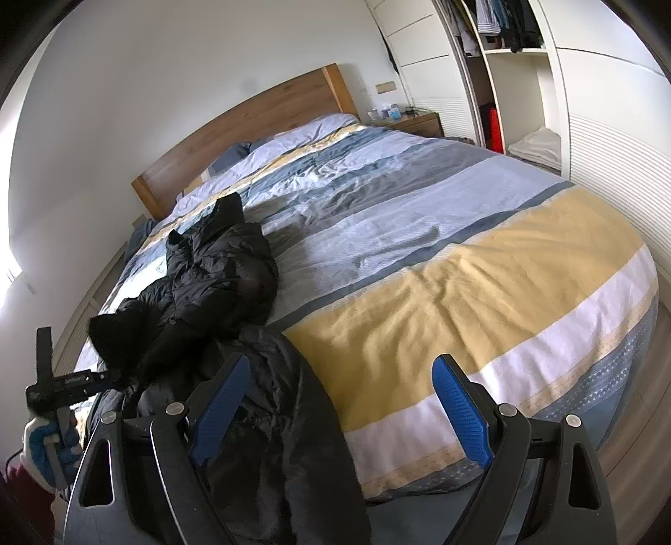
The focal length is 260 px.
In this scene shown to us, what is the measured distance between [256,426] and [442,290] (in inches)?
9.85

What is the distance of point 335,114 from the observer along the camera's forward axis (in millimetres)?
1437

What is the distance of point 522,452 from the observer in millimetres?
46

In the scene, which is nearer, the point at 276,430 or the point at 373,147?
the point at 276,430

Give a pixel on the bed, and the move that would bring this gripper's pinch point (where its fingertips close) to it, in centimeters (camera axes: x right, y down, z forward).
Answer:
(461,268), offset (15.0, -5.8, 17.1)

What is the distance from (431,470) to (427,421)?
1.76 inches

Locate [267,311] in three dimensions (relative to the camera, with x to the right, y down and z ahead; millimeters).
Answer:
(-110, 38, 372)

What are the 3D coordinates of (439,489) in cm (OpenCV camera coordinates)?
(7.6, 15.9, 14.4)

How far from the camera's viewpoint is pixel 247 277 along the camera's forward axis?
0.361 metres

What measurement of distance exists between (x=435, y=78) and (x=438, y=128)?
15.51 inches

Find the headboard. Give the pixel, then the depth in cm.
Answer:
[252, 122], 153.0 cm

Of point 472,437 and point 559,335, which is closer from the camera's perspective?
point 472,437

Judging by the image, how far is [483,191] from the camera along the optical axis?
390 mm

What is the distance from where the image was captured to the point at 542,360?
18.1 centimetres

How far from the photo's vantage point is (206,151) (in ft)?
5.111

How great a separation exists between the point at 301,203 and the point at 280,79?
1.551 meters

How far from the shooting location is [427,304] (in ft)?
0.939

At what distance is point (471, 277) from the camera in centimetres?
28.6

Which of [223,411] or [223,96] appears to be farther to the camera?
[223,96]
